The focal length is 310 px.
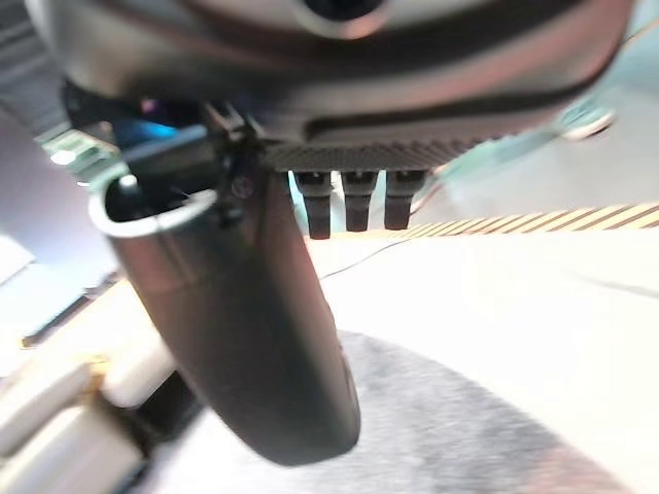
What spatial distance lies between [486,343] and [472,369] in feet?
0.186

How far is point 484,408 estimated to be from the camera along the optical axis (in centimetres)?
46.6

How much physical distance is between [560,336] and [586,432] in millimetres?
149

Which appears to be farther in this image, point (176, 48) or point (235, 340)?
point (235, 340)

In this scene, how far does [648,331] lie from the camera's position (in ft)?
1.266

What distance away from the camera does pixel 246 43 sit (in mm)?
40

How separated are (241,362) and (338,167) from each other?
0.157ft

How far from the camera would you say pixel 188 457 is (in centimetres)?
93.1

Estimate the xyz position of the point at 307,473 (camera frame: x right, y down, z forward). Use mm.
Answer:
(-41, 425, 604)

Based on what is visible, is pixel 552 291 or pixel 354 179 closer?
pixel 354 179

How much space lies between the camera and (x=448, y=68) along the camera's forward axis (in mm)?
44

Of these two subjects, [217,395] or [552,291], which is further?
[552,291]

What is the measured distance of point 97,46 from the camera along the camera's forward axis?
38 mm

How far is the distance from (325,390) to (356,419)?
42mm

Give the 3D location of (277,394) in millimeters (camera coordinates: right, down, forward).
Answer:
(-11, 31, 70)

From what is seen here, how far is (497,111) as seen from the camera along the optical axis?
0.162 feet

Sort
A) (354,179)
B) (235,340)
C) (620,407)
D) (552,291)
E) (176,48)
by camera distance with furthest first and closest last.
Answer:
(552,291) > (620,407) > (354,179) > (235,340) > (176,48)

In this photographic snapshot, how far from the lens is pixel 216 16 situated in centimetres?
4.1

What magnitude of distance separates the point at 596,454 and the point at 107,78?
0.497m

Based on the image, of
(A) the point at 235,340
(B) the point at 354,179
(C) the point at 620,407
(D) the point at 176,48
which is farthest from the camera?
(C) the point at 620,407

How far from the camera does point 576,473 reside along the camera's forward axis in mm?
333

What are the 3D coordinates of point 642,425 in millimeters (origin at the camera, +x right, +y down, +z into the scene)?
(336, 182, 324)

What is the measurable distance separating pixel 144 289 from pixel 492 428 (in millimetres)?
521
